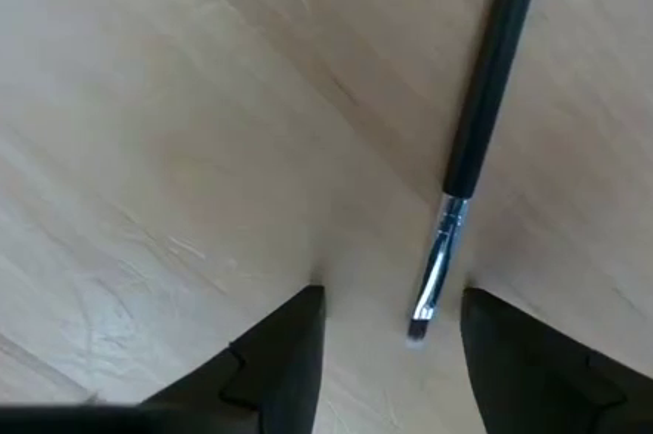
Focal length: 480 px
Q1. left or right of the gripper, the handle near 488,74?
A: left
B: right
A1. B: right

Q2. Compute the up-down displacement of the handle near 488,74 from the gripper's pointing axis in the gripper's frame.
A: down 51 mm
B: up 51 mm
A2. B: up 51 mm

